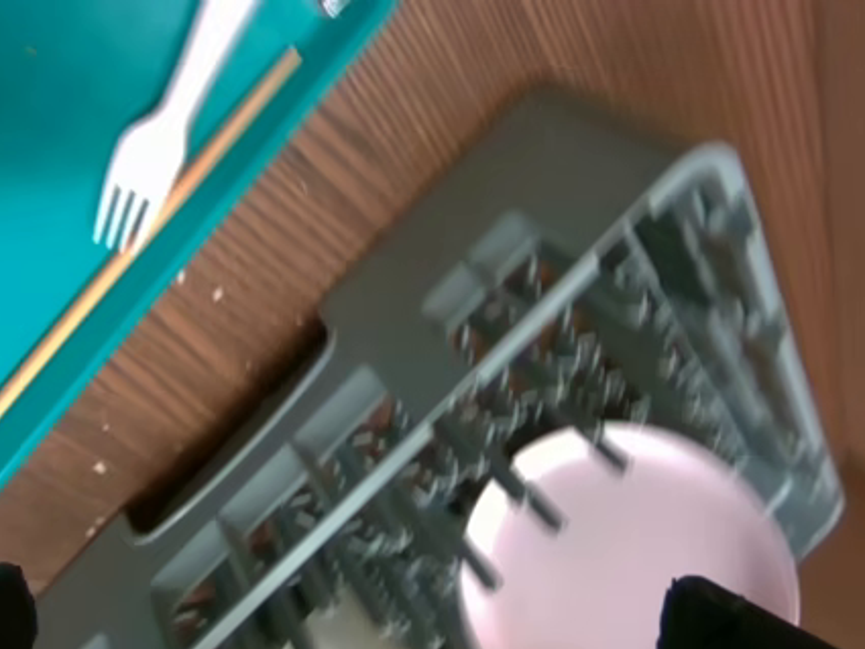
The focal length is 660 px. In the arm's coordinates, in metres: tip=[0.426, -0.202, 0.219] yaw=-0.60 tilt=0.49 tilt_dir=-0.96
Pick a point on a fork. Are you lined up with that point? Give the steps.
Fork: at (149, 153)
Where the gripper would land: (96, 154)
Offset right in the image ≈ 0.019 m
Offset up in the image ≈ 0.000 m
Image right, in the arm's axes = (cos(yaw), sin(yaw)) = (cos(-0.60), sin(-0.60)) = (0.825, -0.565)
Image up, in the arm's axes = (-sin(yaw), cos(yaw)) = (0.565, 0.825)
Move = offset right × image right + offset up × image up = 0.019 × (0.825, -0.565) + 0.000 × (0.565, 0.825) = (0.016, -0.011) m
Target = tip + move = (0.426, -0.202) + (0.016, -0.011) = (0.442, -0.213) m
Length of the move = √(0.016² + (-0.011)²) = 0.019 m
Lined up (within 0.02 m)? 0.019 < 0.02, so yes
